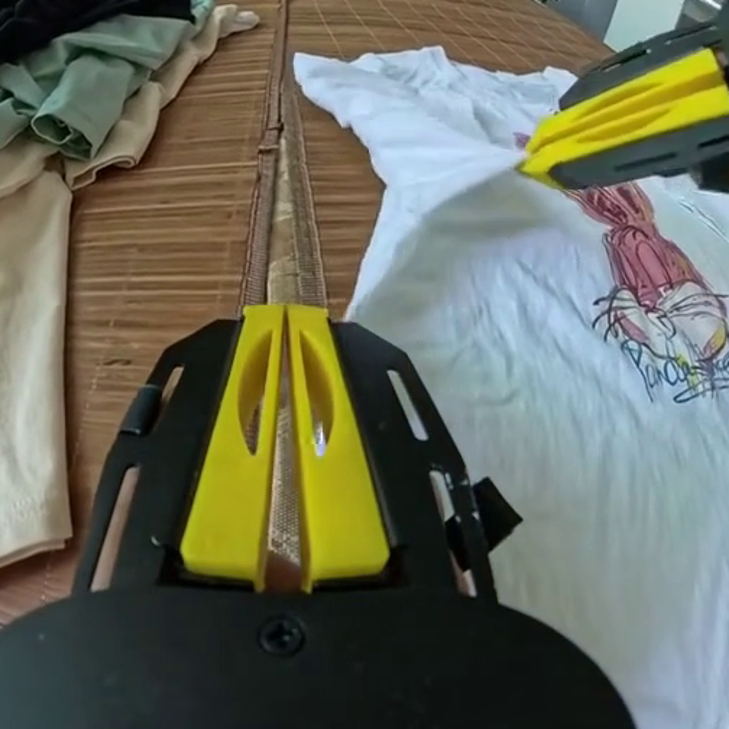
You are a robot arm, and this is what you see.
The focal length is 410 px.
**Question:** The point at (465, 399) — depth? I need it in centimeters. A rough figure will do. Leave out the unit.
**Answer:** 25

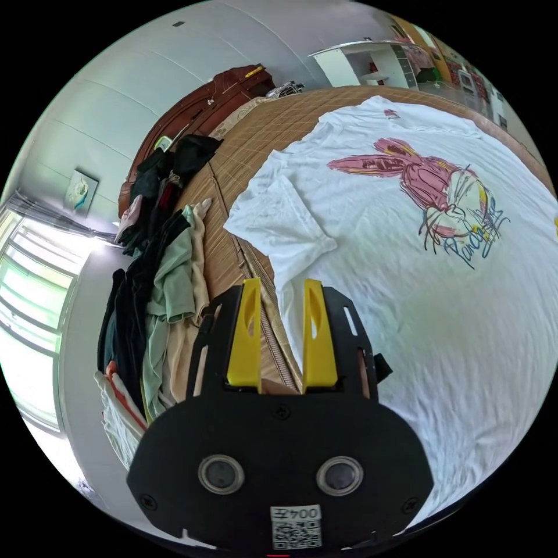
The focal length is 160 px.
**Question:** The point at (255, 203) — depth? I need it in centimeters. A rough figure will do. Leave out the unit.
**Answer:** 35

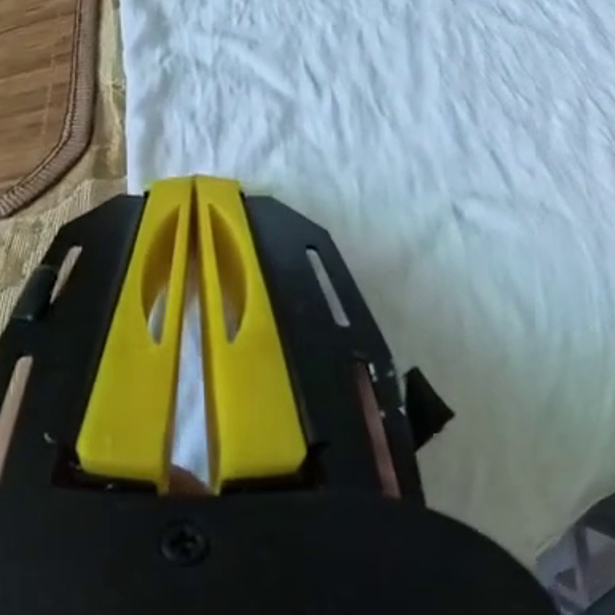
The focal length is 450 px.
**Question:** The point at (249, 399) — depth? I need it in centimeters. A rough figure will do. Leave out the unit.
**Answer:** 8

